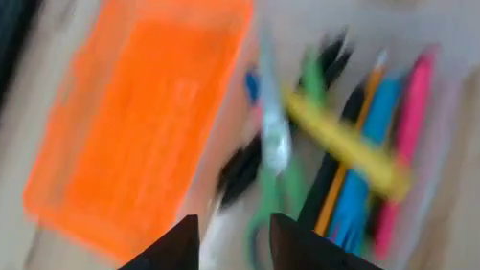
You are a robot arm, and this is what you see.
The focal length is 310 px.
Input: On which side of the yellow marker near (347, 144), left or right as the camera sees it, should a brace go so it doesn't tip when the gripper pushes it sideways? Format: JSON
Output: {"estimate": "right"}
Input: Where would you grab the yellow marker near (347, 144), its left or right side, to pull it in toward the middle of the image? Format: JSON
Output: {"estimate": "left"}
